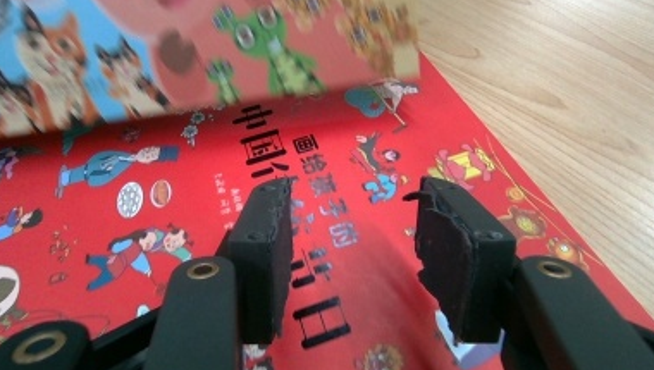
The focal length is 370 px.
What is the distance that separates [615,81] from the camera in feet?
0.60

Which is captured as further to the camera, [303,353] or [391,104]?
[391,104]

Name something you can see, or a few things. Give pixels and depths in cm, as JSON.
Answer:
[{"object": "red cover", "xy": [131, 238], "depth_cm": 13.4}]

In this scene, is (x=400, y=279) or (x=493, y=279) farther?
(x=400, y=279)

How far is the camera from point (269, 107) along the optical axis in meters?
0.17

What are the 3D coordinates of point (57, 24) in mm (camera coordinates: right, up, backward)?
(-101, 60, -138)

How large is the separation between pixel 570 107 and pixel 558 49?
46 millimetres

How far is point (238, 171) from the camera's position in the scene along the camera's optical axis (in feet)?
0.49

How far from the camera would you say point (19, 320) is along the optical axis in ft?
0.39

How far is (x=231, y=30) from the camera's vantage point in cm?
14.6

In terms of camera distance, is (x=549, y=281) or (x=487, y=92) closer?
(x=549, y=281)

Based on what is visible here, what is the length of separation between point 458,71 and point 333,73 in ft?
0.26

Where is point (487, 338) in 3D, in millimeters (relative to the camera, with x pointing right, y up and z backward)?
(33, -31, -76)

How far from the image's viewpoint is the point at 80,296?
0.12 metres

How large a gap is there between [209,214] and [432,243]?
0.09m

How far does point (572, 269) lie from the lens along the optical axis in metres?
0.07

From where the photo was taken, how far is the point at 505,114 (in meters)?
0.17

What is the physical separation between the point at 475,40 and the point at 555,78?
0.05m
